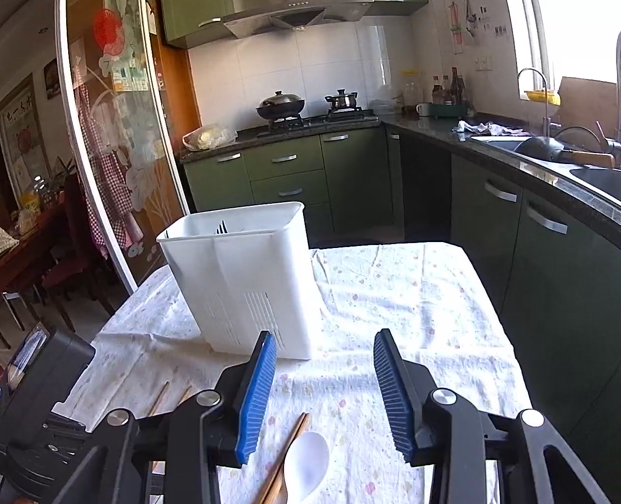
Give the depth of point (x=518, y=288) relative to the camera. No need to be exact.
about 629 millimetres
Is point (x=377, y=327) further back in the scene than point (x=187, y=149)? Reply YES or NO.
NO
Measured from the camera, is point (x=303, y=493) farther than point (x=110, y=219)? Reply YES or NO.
NO
